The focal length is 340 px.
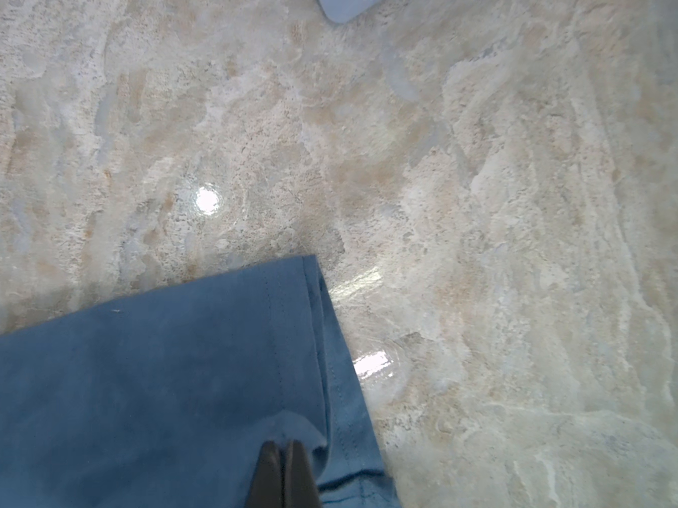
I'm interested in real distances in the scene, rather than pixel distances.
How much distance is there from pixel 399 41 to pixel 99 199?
159mm

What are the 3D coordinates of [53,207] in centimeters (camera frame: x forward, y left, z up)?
(14.4, 13.6, 2.1)

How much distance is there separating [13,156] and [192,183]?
8.3cm

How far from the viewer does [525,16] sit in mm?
181

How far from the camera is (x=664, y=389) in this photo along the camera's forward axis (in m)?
0.23

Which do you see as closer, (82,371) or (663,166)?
(82,371)

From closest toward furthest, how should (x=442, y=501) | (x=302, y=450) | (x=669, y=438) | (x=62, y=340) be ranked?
1. (x=302, y=450)
2. (x=62, y=340)
3. (x=442, y=501)
4. (x=669, y=438)

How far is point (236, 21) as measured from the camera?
153 millimetres

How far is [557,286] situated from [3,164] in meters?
0.28

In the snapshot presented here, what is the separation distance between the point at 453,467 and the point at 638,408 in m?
0.11

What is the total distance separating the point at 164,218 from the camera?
155mm

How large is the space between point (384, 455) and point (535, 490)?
0.10 meters

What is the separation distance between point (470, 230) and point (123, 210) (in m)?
0.17

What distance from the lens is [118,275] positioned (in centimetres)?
15.3

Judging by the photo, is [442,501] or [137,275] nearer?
[137,275]

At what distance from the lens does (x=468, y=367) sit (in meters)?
0.20

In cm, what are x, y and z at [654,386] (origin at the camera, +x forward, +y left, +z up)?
(22.3, -18.0, -7.2)

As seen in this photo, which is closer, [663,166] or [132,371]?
[132,371]

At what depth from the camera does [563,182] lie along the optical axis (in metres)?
0.20

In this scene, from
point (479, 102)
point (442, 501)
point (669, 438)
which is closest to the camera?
point (479, 102)

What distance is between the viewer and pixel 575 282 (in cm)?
20.4

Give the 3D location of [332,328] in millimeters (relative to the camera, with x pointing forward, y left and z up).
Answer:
(172, 5, -36)

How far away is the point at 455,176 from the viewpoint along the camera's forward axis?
0.601 feet
